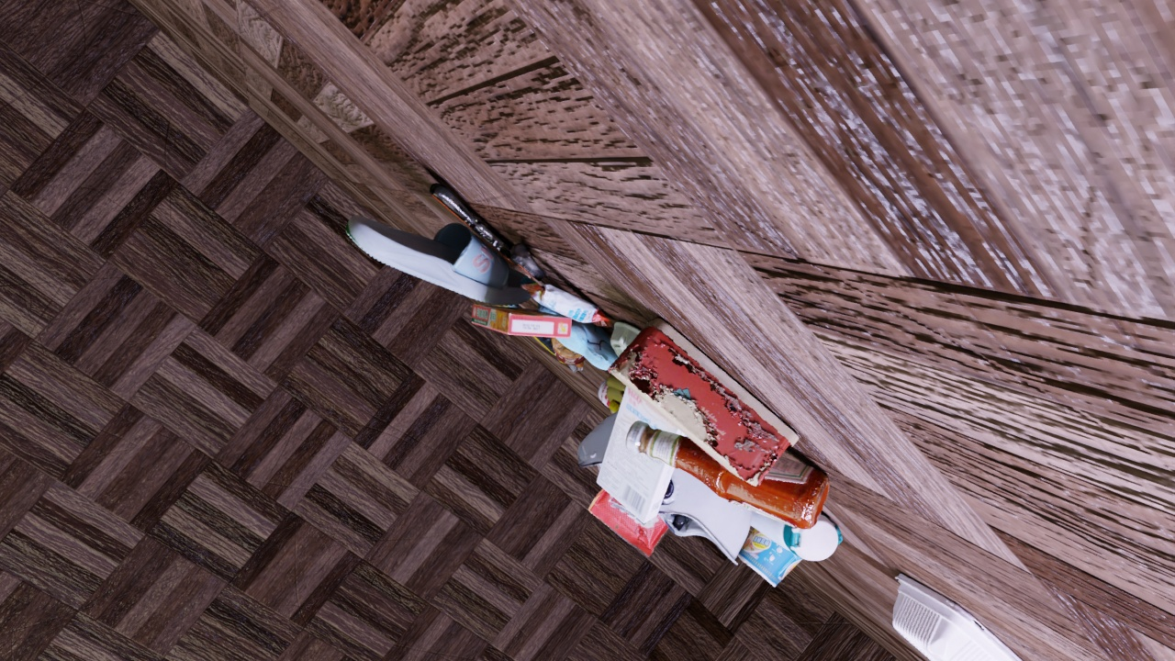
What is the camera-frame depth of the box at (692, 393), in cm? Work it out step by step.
Opposite edges: (629, 342), (775, 463)
True size parallel to the image plane ≈ 17.4 cm
Apparent size = sqrt((775 - 629)^2 + (463 - 342)^2) = 190 px
Focal length ≈ 840 px
Distance from the camera = focal length * true size / apparent size = 840 * 17.4 / 190 = 76.9 cm
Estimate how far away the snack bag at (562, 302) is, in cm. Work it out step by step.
Opposite edges: (522, 285), (612, 325)
True size parallel to the image plane ≈ 11.2 cm
Apparent size = sqrt((612 - 522)^2 + (325 - 285)^2) = 98 px
Distance from the camera = focal length * true size / apparent size = 840 * 11.2 / 98 = 96.0 cm
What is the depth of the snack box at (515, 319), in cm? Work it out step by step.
Opposite edges: (470, 316), (571, 330)
True size parallel to the image plane ≈ 12.3 cm
Apparent size = sqrt((571 - 470)^2 + (330 - 316)^2) = 102 px
Distance from the camera = focal length * true size / apparent size = 840 * 12.3 / 102 = 101.3 cm
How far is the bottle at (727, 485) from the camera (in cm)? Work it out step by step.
Opposite edges: (632, 424), (824, 503)
True size parallel to the image plane ≈ 21.0 cm
Apparent size = sqrt((824 - 632)^2 + (503 - 424)^2) = 208 px
Distance from the camera = focal length * true size / apparent size = 840 * 21.0 / 208 = 84.8 cm
